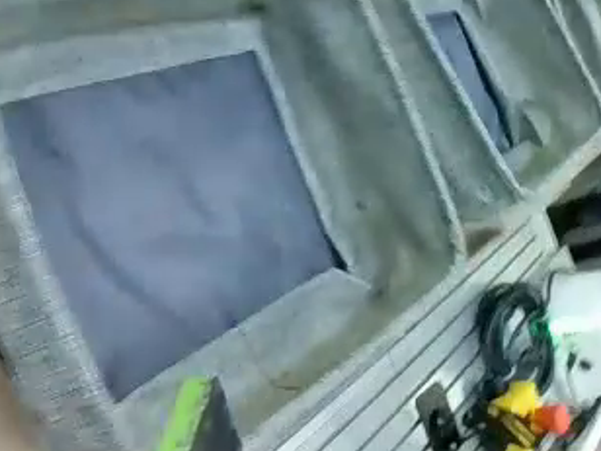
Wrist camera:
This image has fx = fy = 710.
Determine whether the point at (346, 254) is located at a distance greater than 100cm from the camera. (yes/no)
no
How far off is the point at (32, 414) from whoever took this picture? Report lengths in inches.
about 11.0in
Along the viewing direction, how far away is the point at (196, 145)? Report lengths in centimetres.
about 42.1cm
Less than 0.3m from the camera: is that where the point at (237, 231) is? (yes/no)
no
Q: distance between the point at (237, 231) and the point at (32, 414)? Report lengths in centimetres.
about 18.4cm
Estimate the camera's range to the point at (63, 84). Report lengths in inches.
about 13.9in
